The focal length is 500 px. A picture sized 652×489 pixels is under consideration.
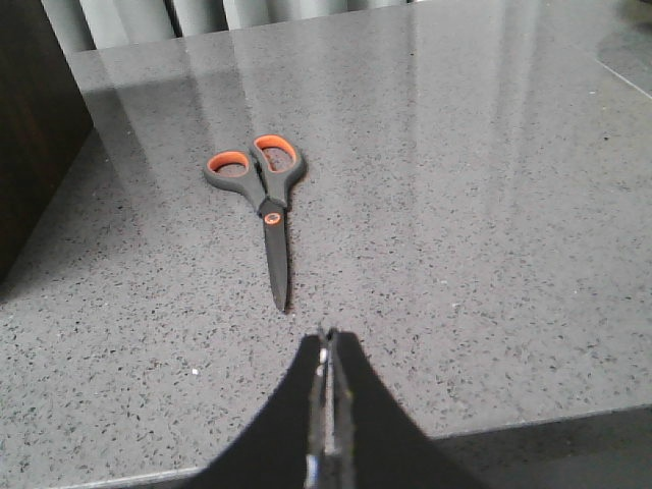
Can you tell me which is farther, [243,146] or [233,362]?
[243,146]

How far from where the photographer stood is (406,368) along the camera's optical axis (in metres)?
0.25

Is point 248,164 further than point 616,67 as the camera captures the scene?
No

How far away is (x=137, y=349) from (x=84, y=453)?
59 millimetres

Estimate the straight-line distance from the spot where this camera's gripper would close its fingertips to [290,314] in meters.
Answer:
0.17

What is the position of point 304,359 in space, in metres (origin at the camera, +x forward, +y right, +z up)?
(0.098, -0.005, -0.024)

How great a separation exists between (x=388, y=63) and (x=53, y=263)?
398mm

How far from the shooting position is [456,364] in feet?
0.81

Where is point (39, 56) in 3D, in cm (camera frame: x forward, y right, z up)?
(41.9, -24.2, 14.8)

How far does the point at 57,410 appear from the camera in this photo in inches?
9.89

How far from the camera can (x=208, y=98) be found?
0.54 m

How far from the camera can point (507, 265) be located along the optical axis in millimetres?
295

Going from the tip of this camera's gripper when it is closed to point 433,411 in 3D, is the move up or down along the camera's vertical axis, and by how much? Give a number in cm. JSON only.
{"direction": "down", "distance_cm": 4.9}

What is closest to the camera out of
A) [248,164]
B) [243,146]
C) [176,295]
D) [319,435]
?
[319,435]

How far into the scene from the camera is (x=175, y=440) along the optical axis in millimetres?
232

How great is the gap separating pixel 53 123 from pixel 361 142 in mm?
262

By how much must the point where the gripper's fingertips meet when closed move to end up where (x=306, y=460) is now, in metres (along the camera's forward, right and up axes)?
(-0.051, -0.004, 0.002)

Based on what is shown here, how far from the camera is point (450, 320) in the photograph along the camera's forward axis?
0.27m

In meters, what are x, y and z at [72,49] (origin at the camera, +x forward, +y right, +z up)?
(0.749, -0.382, 0.275)

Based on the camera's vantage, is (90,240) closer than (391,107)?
Yes

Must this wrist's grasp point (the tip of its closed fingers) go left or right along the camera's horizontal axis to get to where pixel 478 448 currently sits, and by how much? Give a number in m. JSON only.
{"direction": "right", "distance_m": 0.066}

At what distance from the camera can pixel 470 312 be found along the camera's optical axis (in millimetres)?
271

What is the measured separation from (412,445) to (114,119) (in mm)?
530

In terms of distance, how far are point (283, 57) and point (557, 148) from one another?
0.36 meters

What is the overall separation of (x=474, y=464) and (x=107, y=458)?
0.550 ft

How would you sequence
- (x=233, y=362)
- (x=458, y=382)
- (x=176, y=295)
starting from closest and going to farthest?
(x=458, y=382) → (x=233, y=362) → (x=176, y=295)

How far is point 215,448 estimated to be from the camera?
22.7cm
